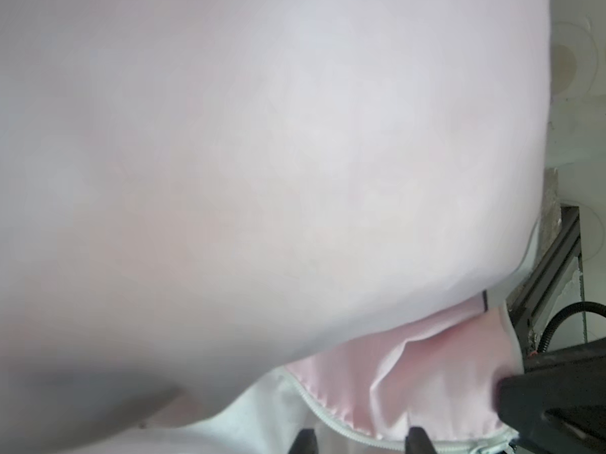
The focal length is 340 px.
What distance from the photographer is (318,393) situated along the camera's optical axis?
0.140 m

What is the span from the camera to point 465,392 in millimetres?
121

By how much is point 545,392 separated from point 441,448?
0.164 ft

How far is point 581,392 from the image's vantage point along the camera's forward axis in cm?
9.5

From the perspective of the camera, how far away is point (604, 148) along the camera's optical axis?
29.7cm

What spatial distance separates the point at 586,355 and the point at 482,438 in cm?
5.1

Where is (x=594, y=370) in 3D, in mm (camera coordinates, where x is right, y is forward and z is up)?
(95, 94, -44)

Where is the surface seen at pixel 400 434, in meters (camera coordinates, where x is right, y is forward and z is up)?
(0.039, 0.127, -0.078)

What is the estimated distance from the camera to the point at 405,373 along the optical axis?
0.135 meters

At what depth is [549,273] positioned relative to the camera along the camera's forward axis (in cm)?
38.2

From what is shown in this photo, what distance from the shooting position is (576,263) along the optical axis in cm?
44.9

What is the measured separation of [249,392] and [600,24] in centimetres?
53.3

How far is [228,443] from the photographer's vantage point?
0.154 meters

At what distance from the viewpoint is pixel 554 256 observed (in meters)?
0.398

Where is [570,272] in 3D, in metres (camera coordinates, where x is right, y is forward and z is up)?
(0.387, 0.430, -0.061)

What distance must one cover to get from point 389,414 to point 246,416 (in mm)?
67
